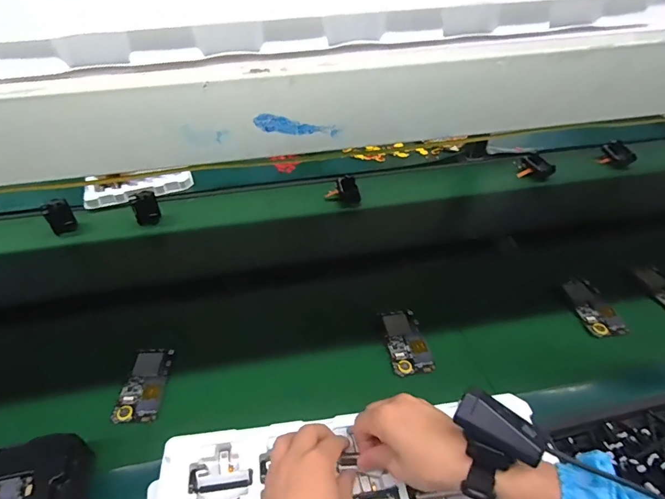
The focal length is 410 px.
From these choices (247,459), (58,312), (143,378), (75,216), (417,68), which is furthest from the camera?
(75,216)

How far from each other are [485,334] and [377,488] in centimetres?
31.5

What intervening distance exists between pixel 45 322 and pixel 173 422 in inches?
12.74

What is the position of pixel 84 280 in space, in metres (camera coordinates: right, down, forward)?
(-0.464, 0.058, 0.733)

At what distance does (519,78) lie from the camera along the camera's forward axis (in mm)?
274

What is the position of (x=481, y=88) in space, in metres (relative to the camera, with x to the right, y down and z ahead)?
(0.094, -0.101, 0.273)

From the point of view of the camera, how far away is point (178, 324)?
66.8 cm

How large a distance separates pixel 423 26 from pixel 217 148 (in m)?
0.15

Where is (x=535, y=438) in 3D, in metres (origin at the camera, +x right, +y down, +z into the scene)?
(0.159, 0.150, 0.322)

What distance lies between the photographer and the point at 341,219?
35.57 inches

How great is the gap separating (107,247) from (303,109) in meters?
0.68

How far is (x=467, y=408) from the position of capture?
0.34 metres

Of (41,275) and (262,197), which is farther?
(262,197)

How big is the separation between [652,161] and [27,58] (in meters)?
1.28

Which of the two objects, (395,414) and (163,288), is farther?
(163,288)

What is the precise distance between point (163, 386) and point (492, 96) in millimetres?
555

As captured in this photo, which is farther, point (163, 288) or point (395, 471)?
point (163, 288)

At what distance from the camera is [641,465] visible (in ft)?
1.52

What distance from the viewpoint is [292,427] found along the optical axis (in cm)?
46.3

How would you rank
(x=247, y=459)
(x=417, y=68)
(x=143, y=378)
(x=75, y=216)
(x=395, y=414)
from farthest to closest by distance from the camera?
(x=75, y=216), (x=143, y=378), (x=247, y=459), (x=395, y=414), (x=417, y=68)

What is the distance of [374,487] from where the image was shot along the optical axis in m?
0.43

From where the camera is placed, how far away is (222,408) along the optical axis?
0.57m

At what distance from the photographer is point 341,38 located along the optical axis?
0.876ft
